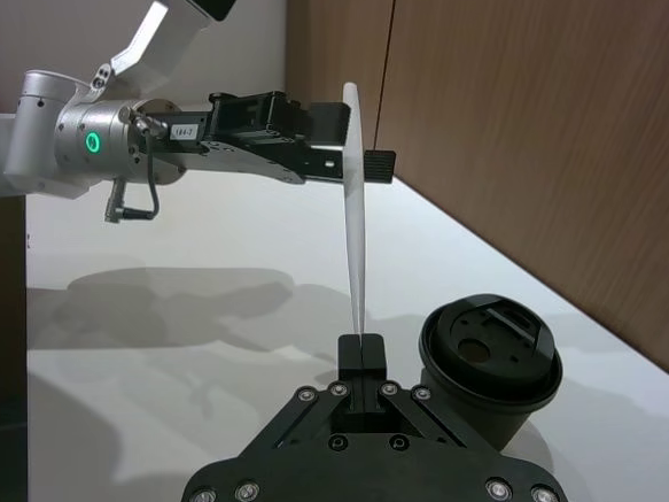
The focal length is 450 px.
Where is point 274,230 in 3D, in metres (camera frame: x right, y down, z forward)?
(-0.073, -0.025, 0.549)

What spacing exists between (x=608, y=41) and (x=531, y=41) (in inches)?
3.20

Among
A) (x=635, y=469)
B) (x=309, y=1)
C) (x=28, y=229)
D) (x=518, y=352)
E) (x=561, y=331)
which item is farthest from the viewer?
(x=309, y=1)

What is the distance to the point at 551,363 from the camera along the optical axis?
271 mm

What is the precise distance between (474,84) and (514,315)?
0.34 m

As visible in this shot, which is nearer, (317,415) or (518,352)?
(317,415)

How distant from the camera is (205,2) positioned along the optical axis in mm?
303

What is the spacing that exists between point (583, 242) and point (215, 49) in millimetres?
743

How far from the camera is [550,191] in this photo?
1.581 feet

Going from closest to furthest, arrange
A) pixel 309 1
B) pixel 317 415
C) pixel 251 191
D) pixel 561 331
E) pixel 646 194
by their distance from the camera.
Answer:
pixel 317 415 < pixel 646 194 < pixel 561 331 < pixel 251 191 < pixel 309 1

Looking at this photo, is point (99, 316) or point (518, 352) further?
point (99, 316)

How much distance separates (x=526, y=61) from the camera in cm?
46.9

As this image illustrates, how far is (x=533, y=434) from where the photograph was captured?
0.35 m

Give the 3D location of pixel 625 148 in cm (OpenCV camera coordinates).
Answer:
(26.2, -9.2, 40.3)

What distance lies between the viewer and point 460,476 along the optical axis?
0.10 m

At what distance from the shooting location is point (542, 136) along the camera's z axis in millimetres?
474

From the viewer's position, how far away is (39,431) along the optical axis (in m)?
0.32

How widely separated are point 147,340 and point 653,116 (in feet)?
1.56

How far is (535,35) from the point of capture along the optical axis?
0.45m

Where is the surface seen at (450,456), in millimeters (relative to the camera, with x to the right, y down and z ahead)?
(28, 50, 110)

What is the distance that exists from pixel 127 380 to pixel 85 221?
10.15 inches

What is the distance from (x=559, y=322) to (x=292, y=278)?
280 millimetres

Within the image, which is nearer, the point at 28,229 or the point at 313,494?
the point at 313,494
